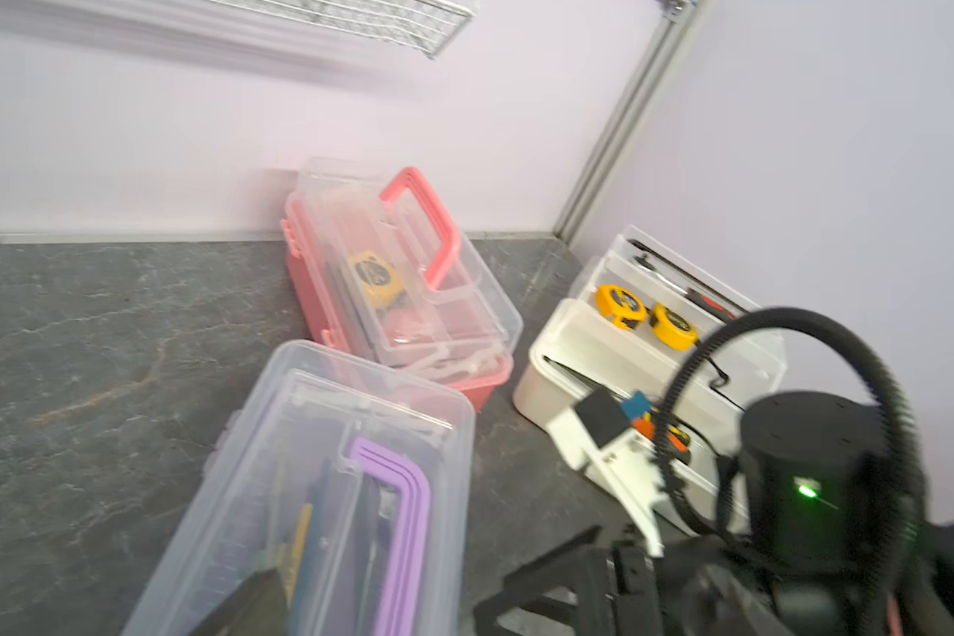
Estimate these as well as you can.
In this wrist-cam shot, is the pink toolbox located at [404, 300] right of the fingers?
(A) Yes
(B) No
Answer:
B
How far does the TCP still need to travel forward to reach the level of the pink toolbox?
(A) 31.6 centimeters
(B) 8.5 centimeters
(C) 16.4 centimeters
(D) 60.7 centimeters
Answer:
A
